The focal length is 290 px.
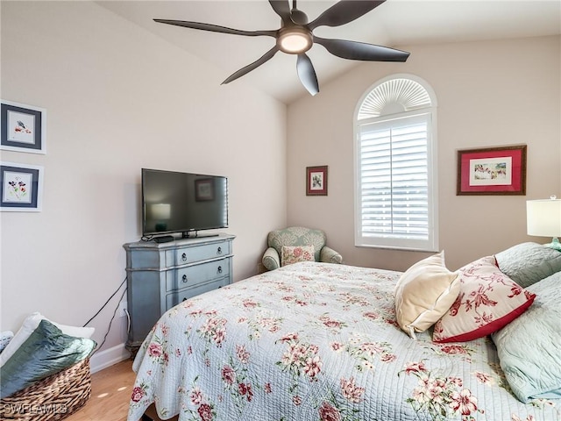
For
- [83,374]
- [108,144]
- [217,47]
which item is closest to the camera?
[83,374]

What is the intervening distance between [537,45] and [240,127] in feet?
10.4

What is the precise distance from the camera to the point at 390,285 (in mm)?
1981

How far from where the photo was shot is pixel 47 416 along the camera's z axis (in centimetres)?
162

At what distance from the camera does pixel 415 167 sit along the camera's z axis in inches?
135

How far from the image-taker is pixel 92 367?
87.5 inches

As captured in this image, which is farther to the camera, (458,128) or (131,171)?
(458,128)

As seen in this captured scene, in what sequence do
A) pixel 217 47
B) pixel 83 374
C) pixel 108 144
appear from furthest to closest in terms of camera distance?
pixel 217 47
pixel 108 144
pixel 83 374

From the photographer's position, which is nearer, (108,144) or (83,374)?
(83,374)

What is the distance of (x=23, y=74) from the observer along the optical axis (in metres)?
1.89

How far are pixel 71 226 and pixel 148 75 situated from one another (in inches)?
58.0

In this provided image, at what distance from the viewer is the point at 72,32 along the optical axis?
2127 millimetres

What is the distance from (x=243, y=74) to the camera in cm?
225

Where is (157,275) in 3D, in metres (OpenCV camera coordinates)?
(-0.98, 0.52, 2.28)

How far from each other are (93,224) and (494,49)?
4144 millimetres

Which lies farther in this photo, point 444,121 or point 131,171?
point 444,121

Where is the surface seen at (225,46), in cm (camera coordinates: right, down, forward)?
(-56, -167, 291)

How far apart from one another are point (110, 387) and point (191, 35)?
118 inches

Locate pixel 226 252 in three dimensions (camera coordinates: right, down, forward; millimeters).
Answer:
(-550, 424, 2922)

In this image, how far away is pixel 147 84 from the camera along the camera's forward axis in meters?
2.61

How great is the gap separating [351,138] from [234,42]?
1.85 m

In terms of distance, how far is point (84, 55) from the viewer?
2191 millimetres

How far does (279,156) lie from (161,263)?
2.54 metres
